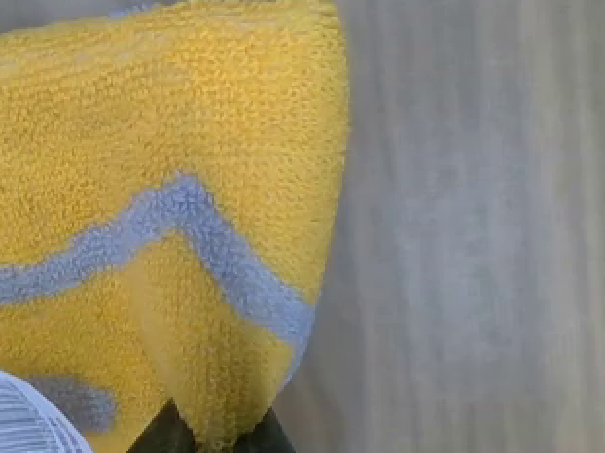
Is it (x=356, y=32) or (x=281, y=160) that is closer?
(x=281, y=160)

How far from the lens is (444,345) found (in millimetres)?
172

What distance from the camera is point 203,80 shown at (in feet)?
0.410

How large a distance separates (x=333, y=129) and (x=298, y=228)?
17 mm

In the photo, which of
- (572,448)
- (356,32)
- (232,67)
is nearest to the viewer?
(232,67)

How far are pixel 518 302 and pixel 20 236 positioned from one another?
4.19 inches

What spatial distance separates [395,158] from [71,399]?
0.082m

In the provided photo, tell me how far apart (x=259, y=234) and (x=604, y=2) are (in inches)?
3.45

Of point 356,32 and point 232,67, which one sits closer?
point 232,67

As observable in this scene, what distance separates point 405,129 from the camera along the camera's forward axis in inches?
6.38

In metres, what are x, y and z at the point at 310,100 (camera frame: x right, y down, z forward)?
(0.001, -0.020, 0.126)

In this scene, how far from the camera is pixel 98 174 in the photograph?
13.2 centimetres

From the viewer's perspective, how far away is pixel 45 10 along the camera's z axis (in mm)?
150

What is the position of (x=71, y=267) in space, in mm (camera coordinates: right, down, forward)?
(-43, 7, 138)

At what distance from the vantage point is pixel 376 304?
168 mm

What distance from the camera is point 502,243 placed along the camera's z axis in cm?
16.9

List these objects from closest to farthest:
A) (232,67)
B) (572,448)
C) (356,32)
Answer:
(232,67) → (356,32) → (572,448)

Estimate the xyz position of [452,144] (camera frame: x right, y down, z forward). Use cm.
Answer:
(3.1, -1.6, 16.4)

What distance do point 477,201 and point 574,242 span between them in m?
0.024

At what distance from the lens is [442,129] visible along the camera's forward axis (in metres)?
0.163

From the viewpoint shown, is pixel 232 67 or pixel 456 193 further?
pixel 456 193

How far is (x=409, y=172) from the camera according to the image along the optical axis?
0.537 feet
